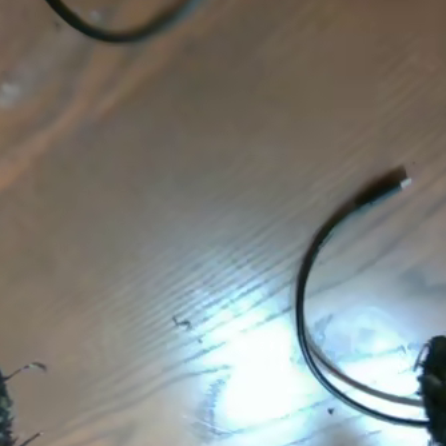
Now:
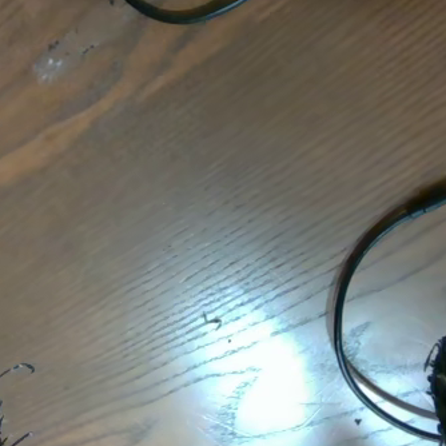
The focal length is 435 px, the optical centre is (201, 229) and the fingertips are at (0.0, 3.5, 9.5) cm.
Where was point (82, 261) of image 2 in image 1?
[54, 273]
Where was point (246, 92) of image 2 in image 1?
[193, 103]
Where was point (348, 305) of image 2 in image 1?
[309, 300]
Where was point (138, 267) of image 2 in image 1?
[107, 276]
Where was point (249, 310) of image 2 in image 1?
[215, 310]
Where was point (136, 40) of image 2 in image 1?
[85, 61]
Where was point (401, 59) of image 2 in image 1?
[337, 59]
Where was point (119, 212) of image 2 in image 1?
[85, 225]
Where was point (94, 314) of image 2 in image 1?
[71, 323]
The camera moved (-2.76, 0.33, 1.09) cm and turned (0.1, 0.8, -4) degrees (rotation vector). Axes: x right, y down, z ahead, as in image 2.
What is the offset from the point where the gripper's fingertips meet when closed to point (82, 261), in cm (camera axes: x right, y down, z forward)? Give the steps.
Match in image 1: (54, 273)
Lens distortion: small
Corrected for the turn = (54, 273) rotated by (-0.1, -0.8, 4) degrees = (44, 263)
Parallax in x = 44 - 82 = -38 px
Pixels from centre = 44 - 201 = -157 px
Depth = (focal length × move right - pixels from centre × move ahead) / parallax = (435 × (-2.76) - (-157) × 1.09) / (-38) = (-1200.6 - (-171.13)) / (-38) = -1029.47 / (-38) = 27.1 cm
Right of the camera = (x - centre x) × depth / focal length = (82 - 201) × 27.1 / 435 = -7.4 cm
Down from the camera = (y - centre y) × depth / focal length = (261 - 229) × 27.1 / 435 = 2.0 cm
Offset = (right, down, depth) - fingertips = (-7.4, 2.0, 27.1) - (0.0, 3.5, 9.5) = (-7.4, -1.5, 17.6) cm
Is that point where the fingertips would close? no
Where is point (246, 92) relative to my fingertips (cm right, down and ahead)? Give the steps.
Match in image 1: (193, 103)
Lens distortion: small
Corrected for the turn = (193, 103) rotated by (-0.1, -0.8, 4) degrees = (196, 103)
Parallax in x = 196 - 246 = -50 px
Pixels from centre = 196 - 201 = -5 px
Depth = (focal length × move right - pixels from centre × move ahead) / parallax = (435 × (-2.76) - (-5) × 1.09) / (-50) = (-1200.6 - (-5.45)) / (-50) = -1195.15 / (-50) = 23.9 cm
Right of the camera = (x - centre x) × depth / focal length = (246 - 201) × 23.9 / 435 = 2.5 cm
Down from the camera = (y - centre y) × depth / focal length = (92 - 229) × 23.9 / 435 = -7.5 cm
Offset = (right, down, depth) - fingertips = (2.5, -7.5, 23.9) - (0.0, 3.5, 9.5) = (2.5, -11.0, 14.4) cm
Is that point where the fingertips would close? no
